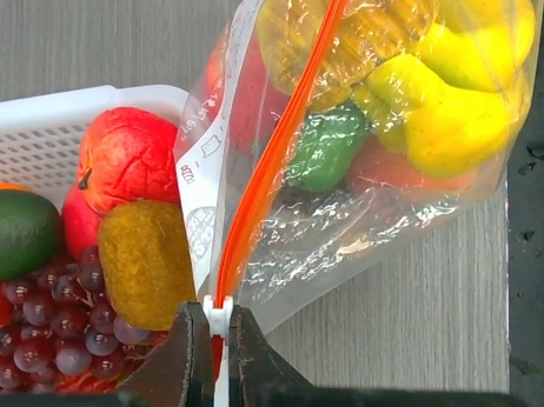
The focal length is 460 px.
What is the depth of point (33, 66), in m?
0.41
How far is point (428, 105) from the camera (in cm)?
15.6
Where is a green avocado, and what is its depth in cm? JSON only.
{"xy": [334, 133], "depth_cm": 16.4}
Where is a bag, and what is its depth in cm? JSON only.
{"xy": [358, 106], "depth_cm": 16.1}
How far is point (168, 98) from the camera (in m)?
0.26
